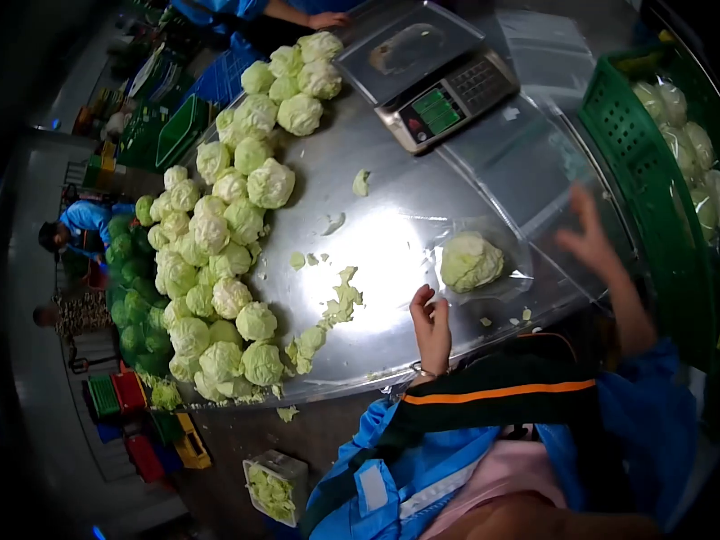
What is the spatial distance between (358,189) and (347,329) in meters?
0.35

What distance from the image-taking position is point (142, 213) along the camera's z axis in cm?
110.0

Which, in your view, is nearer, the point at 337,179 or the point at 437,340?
the point at 437,340

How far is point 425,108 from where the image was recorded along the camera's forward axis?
52.7 cm

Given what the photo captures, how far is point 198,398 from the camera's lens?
1.08 meters

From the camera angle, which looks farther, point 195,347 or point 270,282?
point 270,282

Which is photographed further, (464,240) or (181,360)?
(181,360)

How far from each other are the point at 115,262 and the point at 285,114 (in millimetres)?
1287

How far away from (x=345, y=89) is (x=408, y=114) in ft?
1.00

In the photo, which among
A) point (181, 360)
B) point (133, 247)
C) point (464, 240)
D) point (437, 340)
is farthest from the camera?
point (133, 247)

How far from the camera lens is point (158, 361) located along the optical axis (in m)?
1.09

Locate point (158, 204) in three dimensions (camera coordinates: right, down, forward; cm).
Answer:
(-93.4, -30.1, 101.3)

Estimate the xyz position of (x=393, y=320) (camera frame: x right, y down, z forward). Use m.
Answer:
(0.077, 0.117, 0.637)

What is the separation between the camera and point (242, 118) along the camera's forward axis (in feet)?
2.05

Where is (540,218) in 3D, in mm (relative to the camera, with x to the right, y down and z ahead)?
(383, -105, 489)

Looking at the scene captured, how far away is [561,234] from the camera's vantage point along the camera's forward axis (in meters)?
0.31

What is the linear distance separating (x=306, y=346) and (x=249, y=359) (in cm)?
16.3

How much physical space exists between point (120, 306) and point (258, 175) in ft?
3.37

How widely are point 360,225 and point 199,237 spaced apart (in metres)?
0.44

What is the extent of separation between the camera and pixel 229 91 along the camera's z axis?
7.296 ft

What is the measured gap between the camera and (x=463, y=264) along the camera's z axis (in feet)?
1.49

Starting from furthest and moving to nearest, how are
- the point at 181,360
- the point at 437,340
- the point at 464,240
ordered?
the point at 181,360 > the point at 464,240 > the point at 437,340

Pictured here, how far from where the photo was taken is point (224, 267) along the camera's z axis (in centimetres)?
75.8
